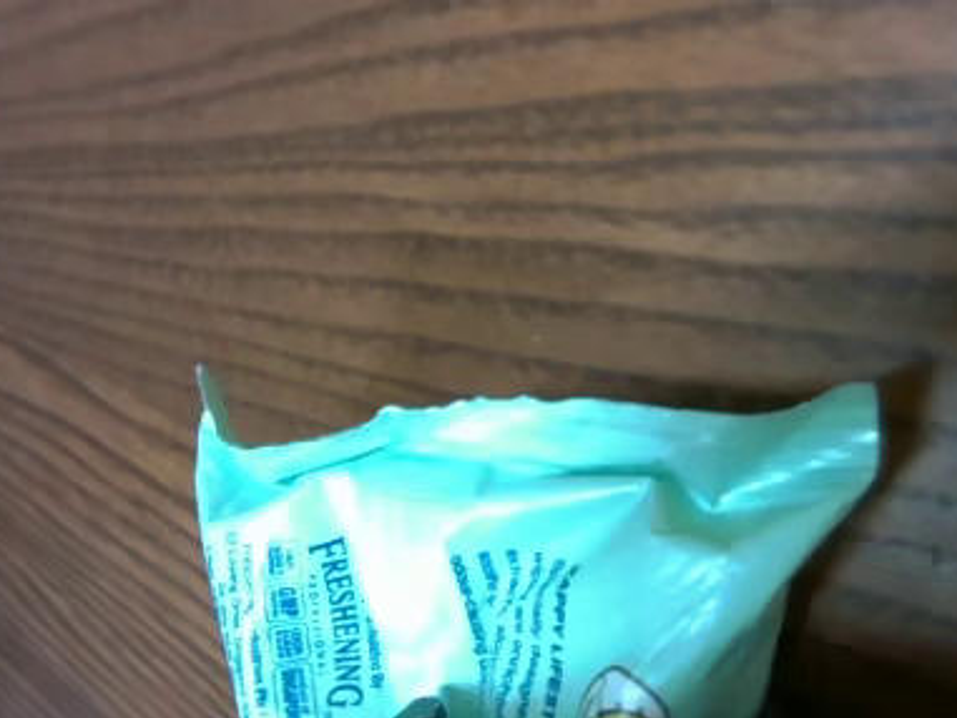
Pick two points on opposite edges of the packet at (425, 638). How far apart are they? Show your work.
Real size ≈ 6.1 cm
Edges: (221, 635), (774, 645)
Size in the image = √((774 − 221)² + (645 − 635)²) = 553 px
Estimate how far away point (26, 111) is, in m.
0.178
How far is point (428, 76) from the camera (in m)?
0.119
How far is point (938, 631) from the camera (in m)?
0.088
